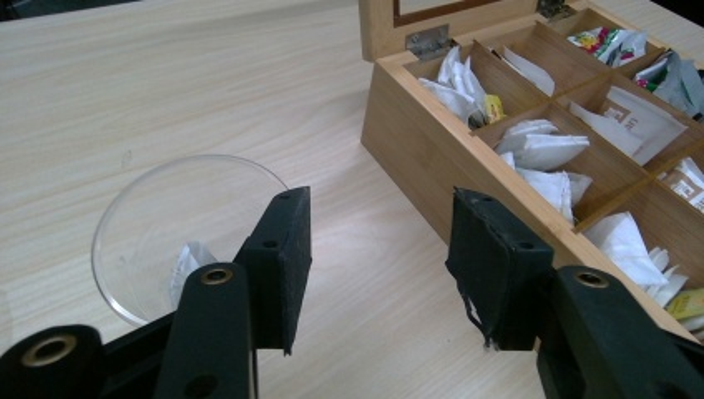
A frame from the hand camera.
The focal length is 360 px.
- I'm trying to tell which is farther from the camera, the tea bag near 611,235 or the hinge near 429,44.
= hinge
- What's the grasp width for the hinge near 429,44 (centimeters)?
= 1.9
